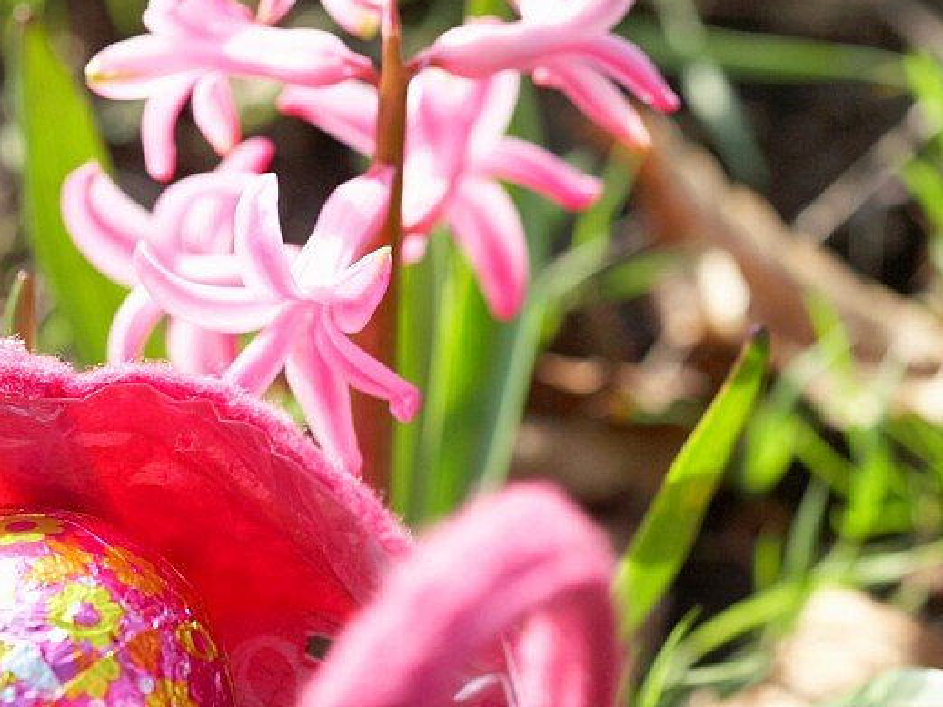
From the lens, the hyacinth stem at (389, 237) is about 0.264 metres away.
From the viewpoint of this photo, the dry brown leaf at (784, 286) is 0.389 metres away.
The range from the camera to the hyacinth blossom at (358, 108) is 0.276 metres.
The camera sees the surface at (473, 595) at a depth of 0.186 metres.
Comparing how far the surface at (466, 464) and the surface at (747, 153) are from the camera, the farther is the surface at (747, 153).
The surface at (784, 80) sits 0.439 metres from the camera.
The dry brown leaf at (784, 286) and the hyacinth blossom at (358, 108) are 0.127 metres apart.
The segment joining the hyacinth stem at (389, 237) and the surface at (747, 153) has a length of 0.170 metres.
